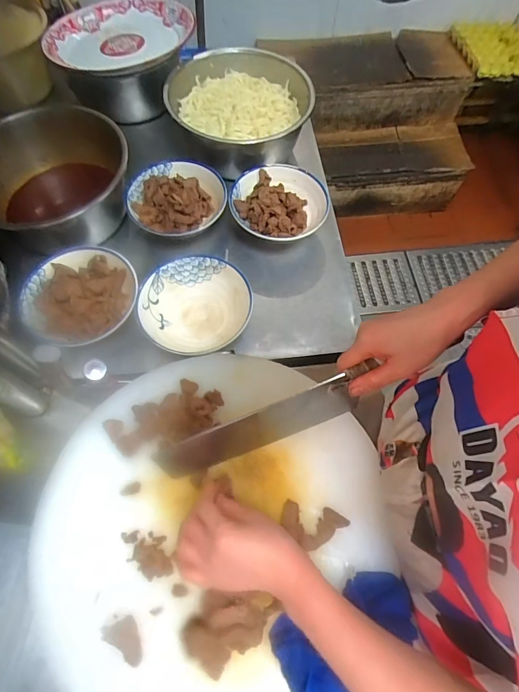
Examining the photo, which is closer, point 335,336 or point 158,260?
point 335,336

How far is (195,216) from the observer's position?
64.1 centimetres

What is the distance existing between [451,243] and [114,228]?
1683mm

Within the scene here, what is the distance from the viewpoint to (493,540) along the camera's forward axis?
0.23 metres

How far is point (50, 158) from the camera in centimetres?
71.2

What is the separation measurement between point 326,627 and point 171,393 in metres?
0.30

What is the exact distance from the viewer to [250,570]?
1.112ft

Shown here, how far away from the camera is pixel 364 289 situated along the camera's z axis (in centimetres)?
160.8

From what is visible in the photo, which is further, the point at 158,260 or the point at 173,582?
the point at 158,260

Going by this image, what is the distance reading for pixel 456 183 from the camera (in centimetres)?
170.0

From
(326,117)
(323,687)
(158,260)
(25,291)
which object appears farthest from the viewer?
(326,117)

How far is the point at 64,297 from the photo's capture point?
0.56 meters

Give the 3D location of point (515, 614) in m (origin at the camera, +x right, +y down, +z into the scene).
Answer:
(0.141, 0.148, 0.206)

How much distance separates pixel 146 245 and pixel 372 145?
4.866ft

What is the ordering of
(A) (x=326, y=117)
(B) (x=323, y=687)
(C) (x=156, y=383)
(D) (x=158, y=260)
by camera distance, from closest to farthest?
(B) (x=323, y=687), (C) (x=156, y=383), (D) (x=158, y=260), (A) (x=326, y=117)

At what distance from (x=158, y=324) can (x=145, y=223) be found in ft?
0.62

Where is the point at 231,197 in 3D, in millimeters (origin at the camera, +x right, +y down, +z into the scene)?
(-48, -254, 641)

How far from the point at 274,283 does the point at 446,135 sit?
66.73 inches

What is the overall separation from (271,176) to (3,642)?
76.4 cm

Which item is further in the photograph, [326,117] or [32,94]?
[326,117]

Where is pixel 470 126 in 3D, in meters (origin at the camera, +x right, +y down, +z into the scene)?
(1.150, -1.198, 2.035)

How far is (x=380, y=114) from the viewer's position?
1.74 meters

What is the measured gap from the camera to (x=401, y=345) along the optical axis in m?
0.34
